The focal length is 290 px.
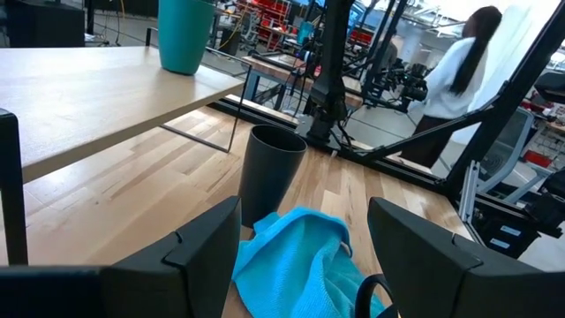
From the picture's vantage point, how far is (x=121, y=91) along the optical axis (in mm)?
304

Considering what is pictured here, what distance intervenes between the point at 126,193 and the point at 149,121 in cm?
16.8

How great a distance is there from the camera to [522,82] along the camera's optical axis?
630mm

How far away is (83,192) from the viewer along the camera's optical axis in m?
0.363

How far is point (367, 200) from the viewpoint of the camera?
593 millimetres

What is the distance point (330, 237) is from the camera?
0.373 m

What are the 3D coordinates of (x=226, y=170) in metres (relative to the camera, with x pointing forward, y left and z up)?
(0.525, 0.106, -0.016)

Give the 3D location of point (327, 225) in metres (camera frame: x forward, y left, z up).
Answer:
(0.367, -0.055, -0.082)

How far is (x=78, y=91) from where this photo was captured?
0.270m

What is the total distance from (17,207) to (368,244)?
42.9 centimetres

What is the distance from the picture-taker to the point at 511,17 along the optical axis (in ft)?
10.848

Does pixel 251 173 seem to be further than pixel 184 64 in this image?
No

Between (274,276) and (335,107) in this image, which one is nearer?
(274,276)

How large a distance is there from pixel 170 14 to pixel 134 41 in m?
4.251

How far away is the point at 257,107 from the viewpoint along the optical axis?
86.3 centimetres

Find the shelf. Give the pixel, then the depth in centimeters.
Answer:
(88,88), 28.4 centimeters

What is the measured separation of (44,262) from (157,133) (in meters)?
0.336
